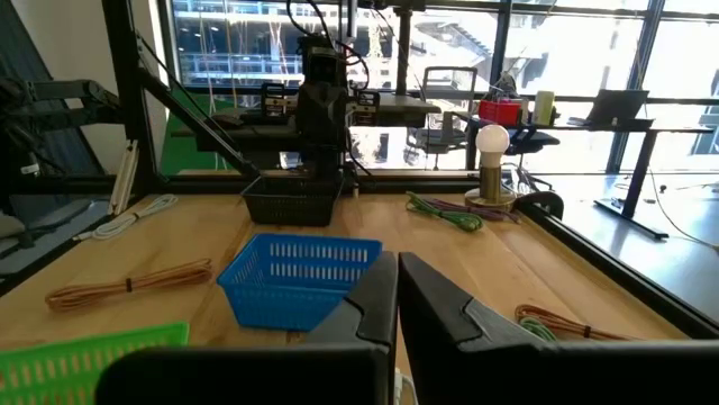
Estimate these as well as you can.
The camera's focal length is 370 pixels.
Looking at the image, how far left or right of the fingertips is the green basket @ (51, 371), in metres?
Probably 0.233 metres left.
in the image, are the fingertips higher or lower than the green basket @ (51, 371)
The fingertips are higher in the image.
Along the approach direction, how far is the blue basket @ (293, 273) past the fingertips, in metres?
Close to 0.289 metres.
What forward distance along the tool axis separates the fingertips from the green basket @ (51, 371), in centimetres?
The green basket @ (51, 371) is 9.9 centimetres ahead.
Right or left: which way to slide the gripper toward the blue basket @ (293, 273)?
Easy: left.
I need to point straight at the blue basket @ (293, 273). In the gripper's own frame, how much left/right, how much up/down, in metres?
You'd move 0.100 metres left and 0.180 metres down.
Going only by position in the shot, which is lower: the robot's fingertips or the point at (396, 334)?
In the shot, the point at (396, 334) appears lower than the robot's fingertips.
